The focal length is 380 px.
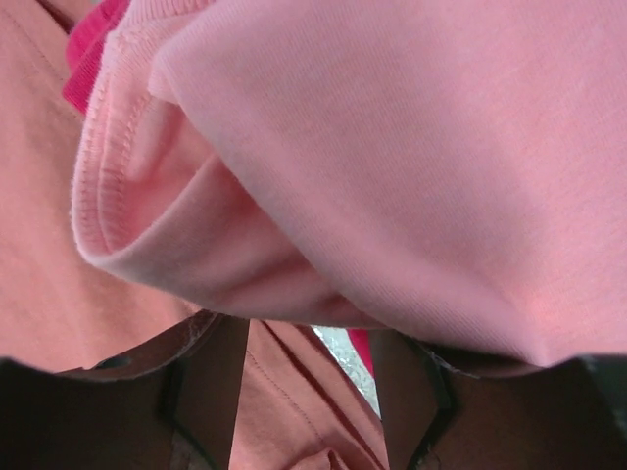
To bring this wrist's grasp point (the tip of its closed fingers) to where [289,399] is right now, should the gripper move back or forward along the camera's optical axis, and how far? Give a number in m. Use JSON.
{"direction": "forward", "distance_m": 0.031}

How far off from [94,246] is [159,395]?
37 mm

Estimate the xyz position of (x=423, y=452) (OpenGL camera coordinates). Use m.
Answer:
(0.023, -0.044, -0.076)

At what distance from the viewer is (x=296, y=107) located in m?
0.074

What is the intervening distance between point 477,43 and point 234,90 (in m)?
0.056

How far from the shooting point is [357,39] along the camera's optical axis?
0.074 meters

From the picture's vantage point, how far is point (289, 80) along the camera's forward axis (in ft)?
0.239

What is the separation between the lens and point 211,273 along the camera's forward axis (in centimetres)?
8.3

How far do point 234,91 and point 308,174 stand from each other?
0.068ft

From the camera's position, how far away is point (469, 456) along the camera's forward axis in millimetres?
60

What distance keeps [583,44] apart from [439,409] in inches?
3.61

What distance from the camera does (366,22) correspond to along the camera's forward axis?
74 mm

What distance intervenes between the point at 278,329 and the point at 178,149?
0.353 ft

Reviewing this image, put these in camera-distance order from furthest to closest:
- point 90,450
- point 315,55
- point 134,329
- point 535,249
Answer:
1. point 134,329
2. point 535,249
3. point 315,55
4. point 90,450

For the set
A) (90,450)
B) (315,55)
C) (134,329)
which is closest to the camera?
(90,450)

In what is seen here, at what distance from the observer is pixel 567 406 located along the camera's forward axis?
3.8 centimetres

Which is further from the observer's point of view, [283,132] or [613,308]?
[613,308]

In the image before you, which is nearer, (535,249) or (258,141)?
(258,141)

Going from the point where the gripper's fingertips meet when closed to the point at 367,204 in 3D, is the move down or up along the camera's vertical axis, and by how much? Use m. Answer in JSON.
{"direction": "up", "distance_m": 0.027}

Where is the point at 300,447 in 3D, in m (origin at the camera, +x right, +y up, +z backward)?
(-0.006, -0.103, -0.185)

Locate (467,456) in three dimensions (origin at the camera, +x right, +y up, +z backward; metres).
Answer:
(0.025, -0.036, -0.061)

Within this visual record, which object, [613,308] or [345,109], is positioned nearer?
[345,109]

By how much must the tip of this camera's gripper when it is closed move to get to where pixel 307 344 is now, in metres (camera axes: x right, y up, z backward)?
(0.000, -0.028, -0.023)

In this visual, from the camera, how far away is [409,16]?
0.254ft

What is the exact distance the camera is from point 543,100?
0.092 metres

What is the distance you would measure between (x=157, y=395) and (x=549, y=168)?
10.0 cm

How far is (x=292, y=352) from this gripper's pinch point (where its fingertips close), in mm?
41
